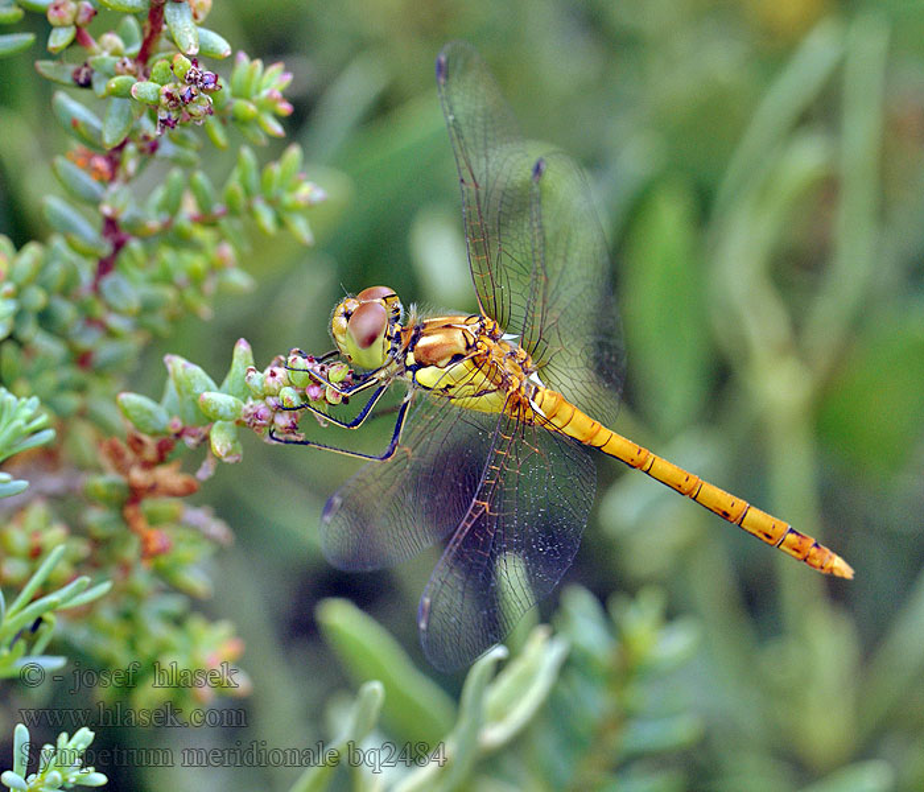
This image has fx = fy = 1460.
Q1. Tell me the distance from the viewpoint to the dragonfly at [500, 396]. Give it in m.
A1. 0.098

